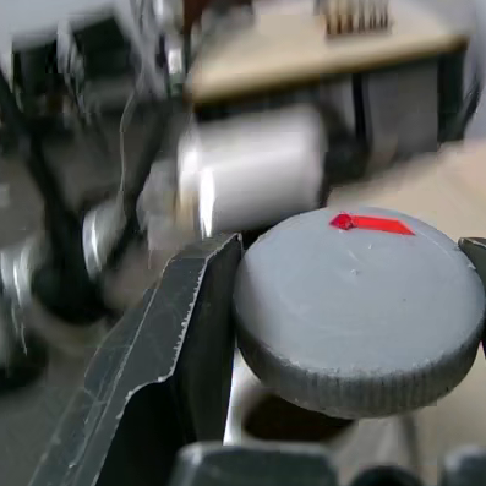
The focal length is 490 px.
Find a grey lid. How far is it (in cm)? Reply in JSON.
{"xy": [358, 302], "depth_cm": 8.6}
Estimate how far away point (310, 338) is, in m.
0.079
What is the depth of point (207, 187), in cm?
14.4
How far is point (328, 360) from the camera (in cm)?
7.5
